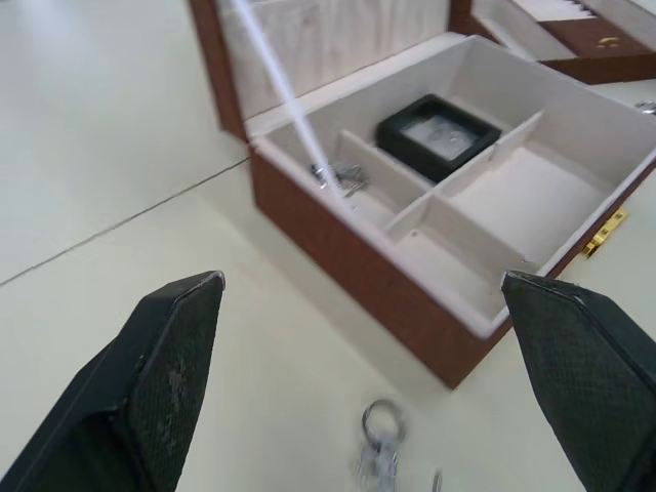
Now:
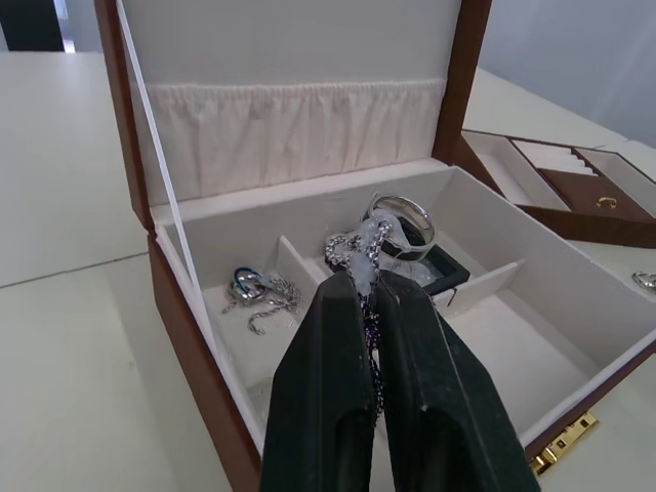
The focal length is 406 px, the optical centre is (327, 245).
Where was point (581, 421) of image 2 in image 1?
[616, 216]
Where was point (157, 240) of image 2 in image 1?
[258, 149]
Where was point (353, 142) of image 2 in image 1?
[384, 31]
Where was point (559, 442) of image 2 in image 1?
[603, 230]
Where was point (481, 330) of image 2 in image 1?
[518, 175]
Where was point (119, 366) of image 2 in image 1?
[251, 255]
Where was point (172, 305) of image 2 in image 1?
[288, 198]
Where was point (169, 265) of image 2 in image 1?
[279, 166]
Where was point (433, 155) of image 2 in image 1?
[450, 28]
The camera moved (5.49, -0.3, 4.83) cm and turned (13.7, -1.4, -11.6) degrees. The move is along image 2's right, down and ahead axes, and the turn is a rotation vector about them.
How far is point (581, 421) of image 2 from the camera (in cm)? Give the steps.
Match in image 1: (616, 216)
Lens distortion: small
Corrected for the turn = (616, 216) rotated by (-13.7, 1.4, 11.6) degrees = (630, 377)
Parallax in x = 630 − 581 = 49 px
Pixels from centre = 630 − 327 = 303 px
Depth = (focal length × move right − pixels from centre × move ahead) ÷ parallax = (406 × 5.49 − 303 × 4.83) ÷ 49 = (2228.94 − 1463.49) ÷ 49 = 765.45 ÷ 49 = 15.6 cm
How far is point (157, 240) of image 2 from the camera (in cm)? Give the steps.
Match in image 1: (258, 149)
Lens distortion: small
Corrected for the turn = (258, 149) rotated by (-13.7, 1.4, 11.6) degrees = (280, 237)
Parallax in x = 280 − 157 = 123 px
Pixels from centre = 280 − 327 = -47 px
Depth = (focal length × move right − pixels from centre × move ahead) ÷ parallax = (406 × 5.49 − (-47) × 4.83) ÷ 123 = (2228.94 − (-227.01)) ÷ 123 = 2455.95 ÷ 123 = 20.0 cm
